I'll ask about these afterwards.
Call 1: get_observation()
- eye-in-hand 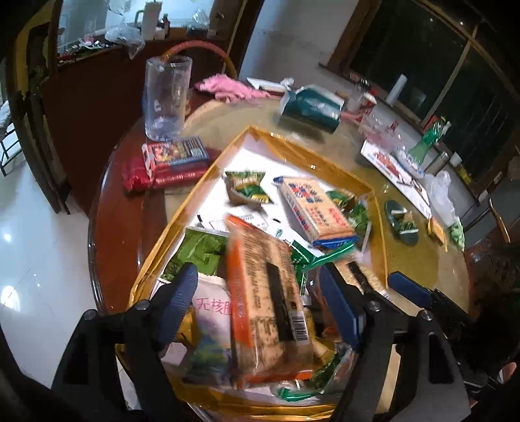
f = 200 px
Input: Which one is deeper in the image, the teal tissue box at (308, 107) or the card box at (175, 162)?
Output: The teal tissue box is deeper.
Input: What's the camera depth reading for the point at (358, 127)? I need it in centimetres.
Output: About 61.4cm from the camera.
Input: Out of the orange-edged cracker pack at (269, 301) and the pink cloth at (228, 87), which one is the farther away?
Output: The pink cloth is farther.
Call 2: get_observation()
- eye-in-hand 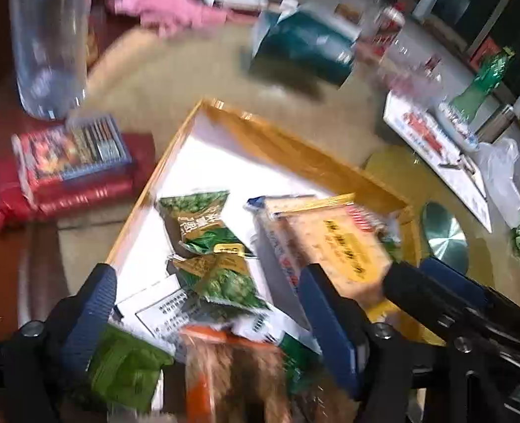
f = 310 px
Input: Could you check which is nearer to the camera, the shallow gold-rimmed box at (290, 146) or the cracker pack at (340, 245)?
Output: The cracker pack is closest.
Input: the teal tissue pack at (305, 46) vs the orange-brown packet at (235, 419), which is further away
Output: Probably the teal tissue pack.
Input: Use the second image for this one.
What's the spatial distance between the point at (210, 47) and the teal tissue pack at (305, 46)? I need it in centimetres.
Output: Around 14.6cm.
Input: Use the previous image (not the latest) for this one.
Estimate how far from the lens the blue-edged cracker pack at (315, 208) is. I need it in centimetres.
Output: I'd say 22.4cm.
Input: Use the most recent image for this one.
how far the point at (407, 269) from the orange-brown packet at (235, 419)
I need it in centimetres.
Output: Just about 10.0cm.
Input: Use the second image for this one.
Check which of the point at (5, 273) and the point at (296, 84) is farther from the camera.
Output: The point at (296, 84) is the farther one.
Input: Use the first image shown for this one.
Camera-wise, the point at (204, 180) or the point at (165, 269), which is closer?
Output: I'd say the point at (165, 269).
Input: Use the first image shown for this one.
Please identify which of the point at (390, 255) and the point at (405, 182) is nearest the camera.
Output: Pretty sure it's the point at (390, 255).
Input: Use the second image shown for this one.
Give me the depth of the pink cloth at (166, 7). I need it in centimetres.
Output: Estimated at 39.2cm.
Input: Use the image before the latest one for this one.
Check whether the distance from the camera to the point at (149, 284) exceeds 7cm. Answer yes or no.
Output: yes
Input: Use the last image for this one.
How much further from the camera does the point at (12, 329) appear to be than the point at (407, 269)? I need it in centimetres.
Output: Something like 2.2cm.
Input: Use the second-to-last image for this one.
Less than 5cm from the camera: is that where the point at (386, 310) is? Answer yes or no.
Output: no
